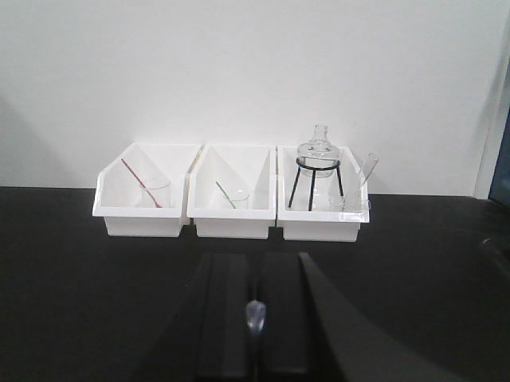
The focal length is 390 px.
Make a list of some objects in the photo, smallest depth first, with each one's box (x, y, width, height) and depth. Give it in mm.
- white plastic bin: [277, 146, 93, 96]; 678 mm
- glass flask: [297, 125, 43, 52]; 697 mm
- white plastic bin: [92, 143, 109, 94]; 724 mm
- clear beaker: [140, 177, 31, 31]; 746 mm
- white plastic bin: [187, 145, 90, 94]; 869 mm

